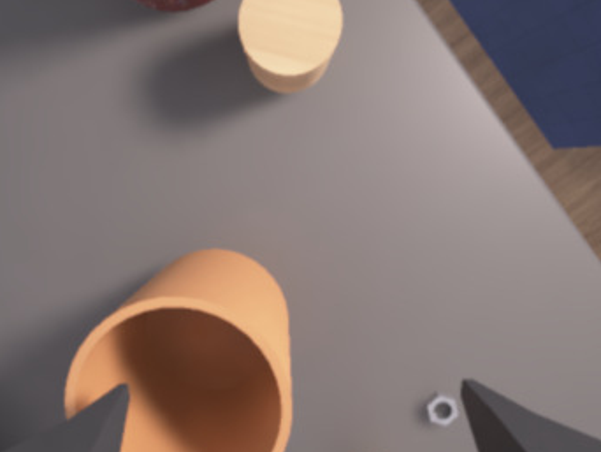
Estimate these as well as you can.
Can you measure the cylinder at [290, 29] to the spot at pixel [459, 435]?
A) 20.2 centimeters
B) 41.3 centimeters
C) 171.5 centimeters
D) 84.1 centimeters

A

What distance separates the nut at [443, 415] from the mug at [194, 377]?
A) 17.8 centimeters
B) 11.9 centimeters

B

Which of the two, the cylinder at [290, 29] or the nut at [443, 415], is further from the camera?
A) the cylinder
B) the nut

B

